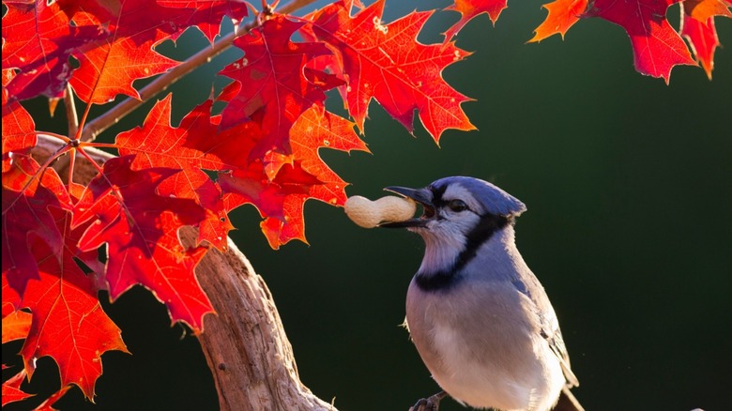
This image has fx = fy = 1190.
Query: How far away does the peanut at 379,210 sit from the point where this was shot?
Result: Roughly 580 millimeters.
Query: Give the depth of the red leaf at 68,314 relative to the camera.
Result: It's about 494 millimeters away.
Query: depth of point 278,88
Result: Estimated at 485 millimeters.
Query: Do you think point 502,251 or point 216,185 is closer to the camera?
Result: Point 216,185 is in front.
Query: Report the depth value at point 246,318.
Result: Close to 574 millimeters.
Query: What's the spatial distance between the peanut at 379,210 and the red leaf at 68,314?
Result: 161 millimeters
